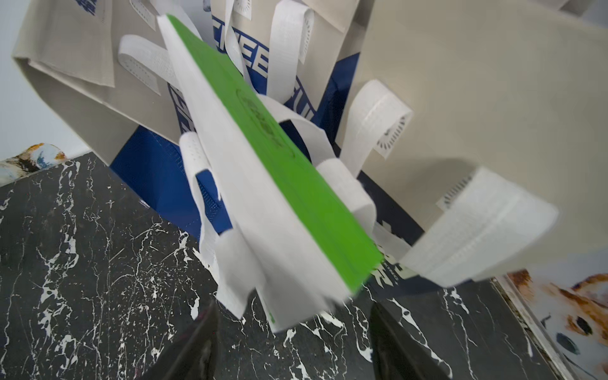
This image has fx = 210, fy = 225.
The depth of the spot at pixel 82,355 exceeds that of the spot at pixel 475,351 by 3.8 cm.
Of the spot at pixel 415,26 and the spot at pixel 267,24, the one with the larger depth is the spot at pixel 267,24.
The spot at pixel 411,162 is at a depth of 11.9 cm.
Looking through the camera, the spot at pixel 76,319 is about 30.5 cm away.
